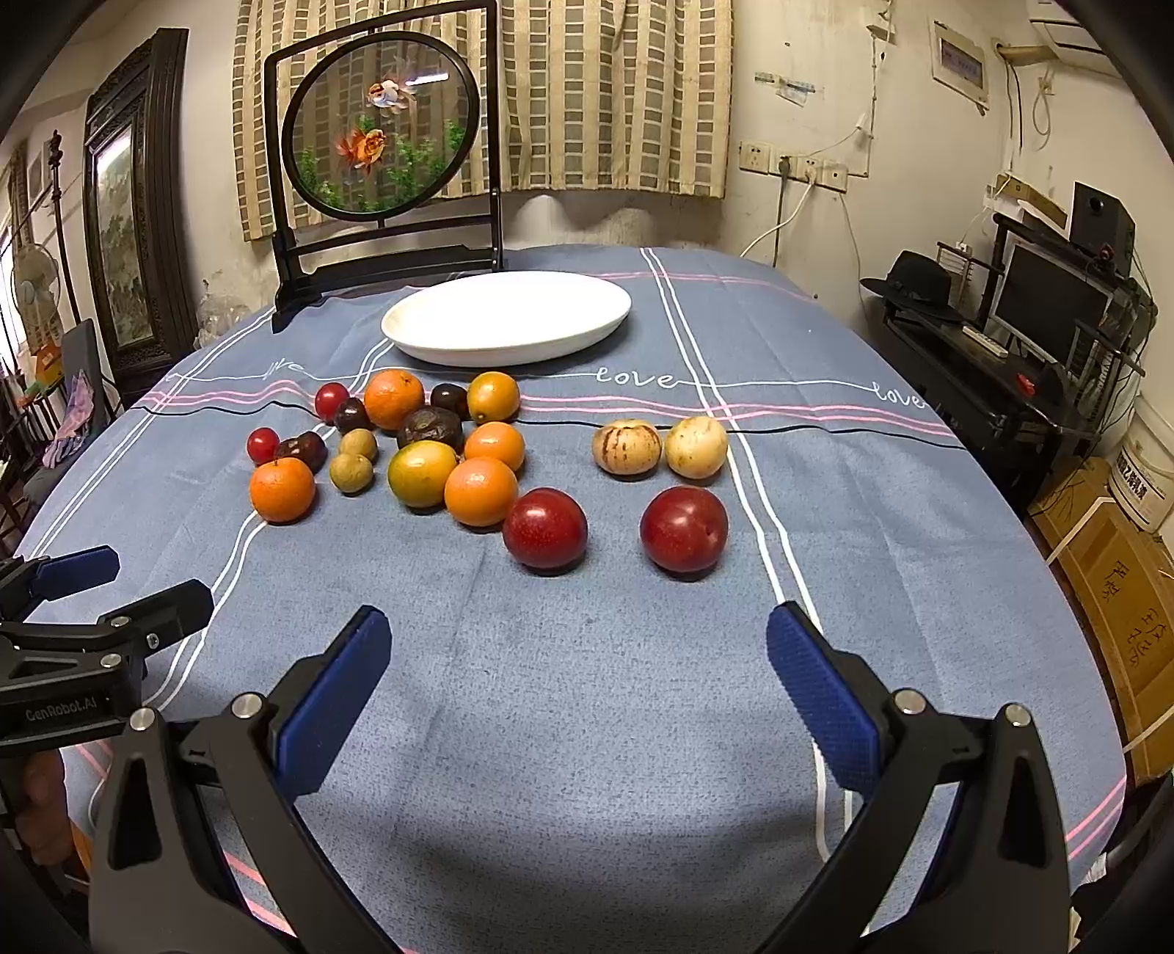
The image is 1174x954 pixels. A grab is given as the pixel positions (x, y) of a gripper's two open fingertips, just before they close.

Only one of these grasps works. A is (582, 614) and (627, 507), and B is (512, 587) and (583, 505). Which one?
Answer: B

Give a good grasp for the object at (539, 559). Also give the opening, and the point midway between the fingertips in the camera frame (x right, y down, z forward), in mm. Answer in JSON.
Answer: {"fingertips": [[482, 547], [609, 537]], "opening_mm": 62, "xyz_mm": [-17, 31, 215]}

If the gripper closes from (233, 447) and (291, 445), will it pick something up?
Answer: No

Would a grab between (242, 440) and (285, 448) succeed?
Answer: No

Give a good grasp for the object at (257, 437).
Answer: [[236, 467], [288, 421]]

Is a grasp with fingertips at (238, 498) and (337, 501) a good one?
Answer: Yes

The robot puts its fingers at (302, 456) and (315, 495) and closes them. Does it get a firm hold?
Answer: No

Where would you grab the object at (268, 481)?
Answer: [[247, 511], [327, 481]]

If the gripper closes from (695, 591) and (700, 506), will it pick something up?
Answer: Yes

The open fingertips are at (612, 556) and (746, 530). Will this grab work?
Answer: Yes

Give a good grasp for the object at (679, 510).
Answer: [[610, 547], [744, 527]]

